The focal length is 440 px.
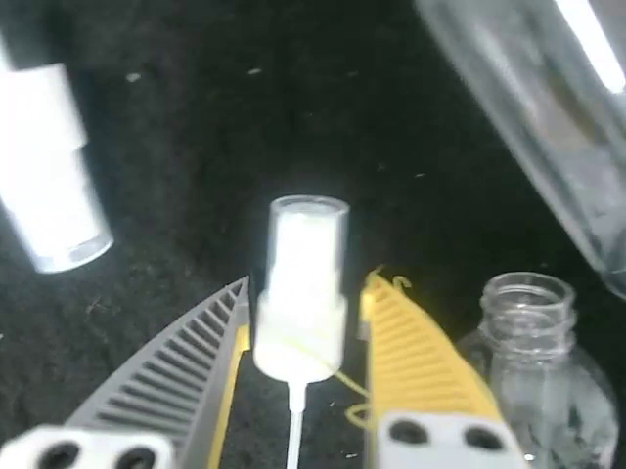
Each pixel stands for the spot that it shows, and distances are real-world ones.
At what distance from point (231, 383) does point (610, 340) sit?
10.7 centimetres

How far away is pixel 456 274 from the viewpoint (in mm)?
121

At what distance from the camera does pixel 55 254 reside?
10.2cm

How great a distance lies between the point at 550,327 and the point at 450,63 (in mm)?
68

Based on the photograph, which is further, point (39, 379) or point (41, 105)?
point (39, 379)

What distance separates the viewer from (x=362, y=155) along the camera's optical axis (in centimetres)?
11.2

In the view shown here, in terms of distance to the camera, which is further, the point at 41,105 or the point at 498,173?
the point at 498,173

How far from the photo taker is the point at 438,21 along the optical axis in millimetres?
101

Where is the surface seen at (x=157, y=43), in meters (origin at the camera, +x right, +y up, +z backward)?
(-0.032, 0.042, -0.101)

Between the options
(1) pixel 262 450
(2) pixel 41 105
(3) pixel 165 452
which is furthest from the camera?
(1) pixel 262 450

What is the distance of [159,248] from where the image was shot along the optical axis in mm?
117

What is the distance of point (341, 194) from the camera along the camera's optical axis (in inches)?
4.49

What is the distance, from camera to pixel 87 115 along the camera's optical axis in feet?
0.35

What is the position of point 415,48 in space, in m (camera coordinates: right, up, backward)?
(0.027, 0.042, -0.106)

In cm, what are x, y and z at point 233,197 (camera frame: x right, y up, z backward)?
(-1.7, 0.8, -11.3)

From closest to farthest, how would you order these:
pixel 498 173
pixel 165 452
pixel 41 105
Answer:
pixel 165 452, pixel 41 105, pixel 498 173

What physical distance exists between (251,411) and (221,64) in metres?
0.10

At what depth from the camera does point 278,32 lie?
0.342ft

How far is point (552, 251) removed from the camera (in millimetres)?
119

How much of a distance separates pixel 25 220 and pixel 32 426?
79mm

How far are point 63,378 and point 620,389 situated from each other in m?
0.17

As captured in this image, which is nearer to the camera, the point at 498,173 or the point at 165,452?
the point at 165,452

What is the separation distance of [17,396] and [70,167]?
0.08 m
